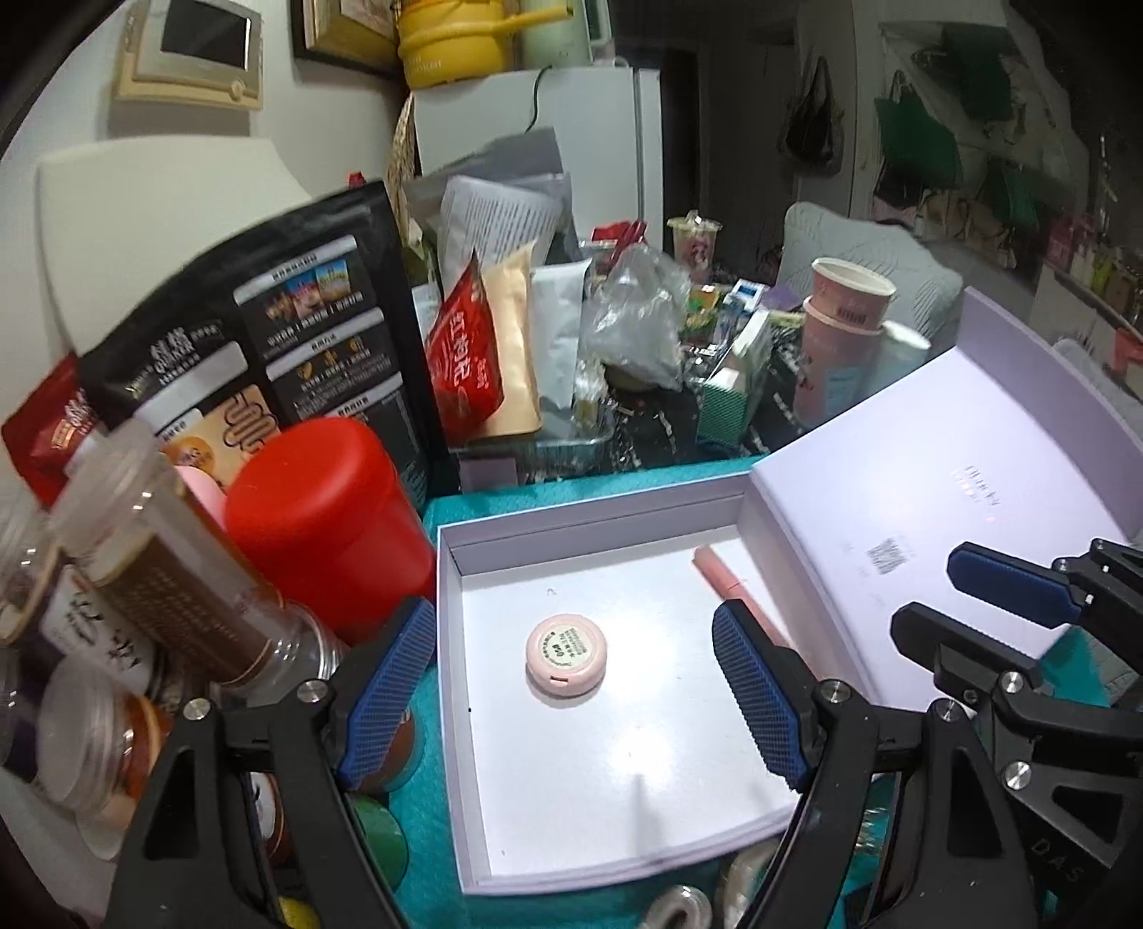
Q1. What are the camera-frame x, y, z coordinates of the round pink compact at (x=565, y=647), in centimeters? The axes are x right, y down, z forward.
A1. (-0.2, 9.7, 24.9)

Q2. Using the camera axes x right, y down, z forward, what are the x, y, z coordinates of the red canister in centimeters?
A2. (-11.2, 1.2, 17.5)

